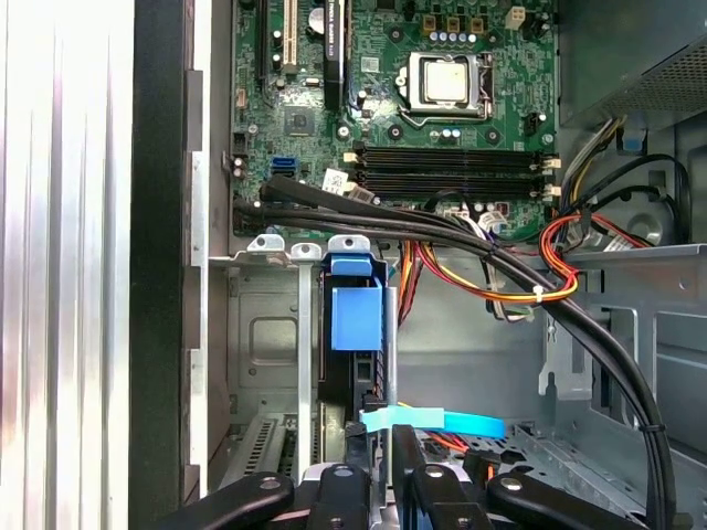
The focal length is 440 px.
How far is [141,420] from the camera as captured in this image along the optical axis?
159mm

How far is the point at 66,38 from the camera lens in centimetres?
33.0

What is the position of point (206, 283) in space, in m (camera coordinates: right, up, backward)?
(-0.057, -0.005, -0.169)

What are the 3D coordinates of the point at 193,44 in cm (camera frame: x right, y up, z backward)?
(-6.2, 8.8, -16.8)

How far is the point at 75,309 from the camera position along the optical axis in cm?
32.7

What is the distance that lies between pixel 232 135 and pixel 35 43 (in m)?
0.170

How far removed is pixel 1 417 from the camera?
322 mm

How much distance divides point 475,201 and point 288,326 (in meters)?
0.169

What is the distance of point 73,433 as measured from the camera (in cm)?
32.6

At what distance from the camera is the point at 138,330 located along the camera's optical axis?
0.522ft

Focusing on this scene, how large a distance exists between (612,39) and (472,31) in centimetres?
9.8

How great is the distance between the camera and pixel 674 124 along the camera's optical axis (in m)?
0.340

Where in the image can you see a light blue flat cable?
(438, 421)

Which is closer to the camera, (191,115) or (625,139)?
(191,115)

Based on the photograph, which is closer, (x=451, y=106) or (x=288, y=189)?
(x=288, y=189)

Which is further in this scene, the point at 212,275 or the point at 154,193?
the point at 212,275

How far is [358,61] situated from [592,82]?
169mm

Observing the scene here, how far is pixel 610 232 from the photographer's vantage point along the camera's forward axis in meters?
0.320
